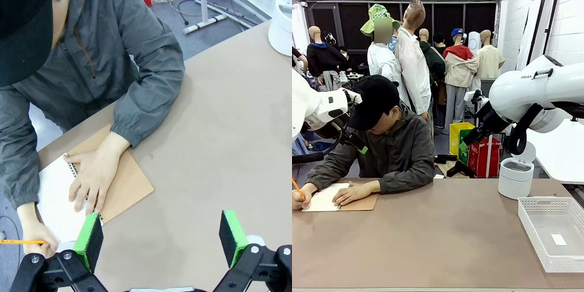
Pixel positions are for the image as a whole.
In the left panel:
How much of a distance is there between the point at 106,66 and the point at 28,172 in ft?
1.130

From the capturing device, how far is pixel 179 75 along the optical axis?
50.4cm

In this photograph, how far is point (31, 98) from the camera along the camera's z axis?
0.525 m

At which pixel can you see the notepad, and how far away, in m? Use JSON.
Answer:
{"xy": [132, 185], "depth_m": 0.487}

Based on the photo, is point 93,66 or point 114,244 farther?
point 93,66

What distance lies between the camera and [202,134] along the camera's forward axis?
50.3cm

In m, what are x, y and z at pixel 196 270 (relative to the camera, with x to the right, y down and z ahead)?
(0.104, 0.257, 0.396)

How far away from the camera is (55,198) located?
50.5 cm

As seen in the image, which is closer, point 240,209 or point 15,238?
point 240,209

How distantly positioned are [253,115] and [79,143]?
0.446 meters

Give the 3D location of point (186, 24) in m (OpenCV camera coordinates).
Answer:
(0.384, -1.169, 1.862)

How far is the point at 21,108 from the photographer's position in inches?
19.51

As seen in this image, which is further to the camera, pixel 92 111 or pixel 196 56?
pixel 92 111

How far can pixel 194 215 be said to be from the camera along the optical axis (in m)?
0.440

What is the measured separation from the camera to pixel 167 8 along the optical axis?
2008 millimetres

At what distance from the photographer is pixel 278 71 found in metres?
0.528

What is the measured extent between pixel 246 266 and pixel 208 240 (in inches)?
14.79

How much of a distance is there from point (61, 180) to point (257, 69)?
607 mm
